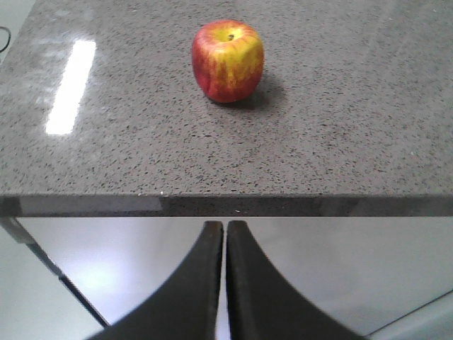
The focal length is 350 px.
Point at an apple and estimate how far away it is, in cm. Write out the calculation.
Location: (227, 47)
Edges: (227, 20), (227, 102)
Span in pixels = 102 - 20 = 82 px
Physical span ≈ 7.9 cm
Distance = focal length · physical span / span in pixels = 350 · 7.9 / 82 = 33.7 cm
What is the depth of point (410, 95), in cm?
39.7
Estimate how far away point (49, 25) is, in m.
0.42
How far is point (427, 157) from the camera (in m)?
0.34
